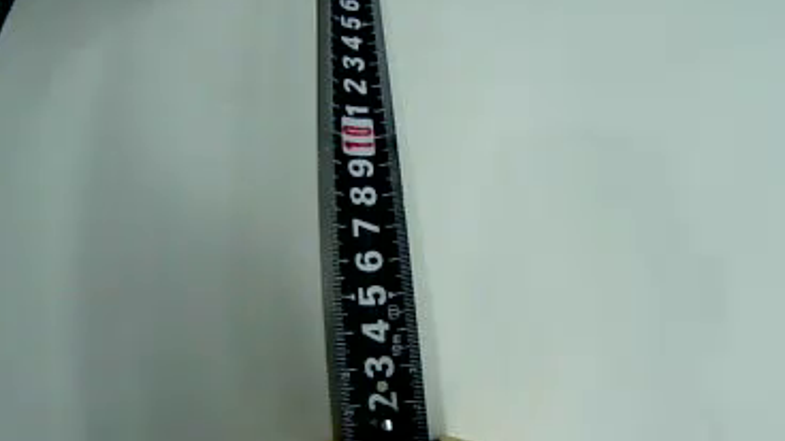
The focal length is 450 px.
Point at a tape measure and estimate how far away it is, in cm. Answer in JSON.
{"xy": [370, 288], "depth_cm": 12.4}
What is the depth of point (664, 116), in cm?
15.3
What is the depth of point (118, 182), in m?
0.15
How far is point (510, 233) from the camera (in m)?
0.14
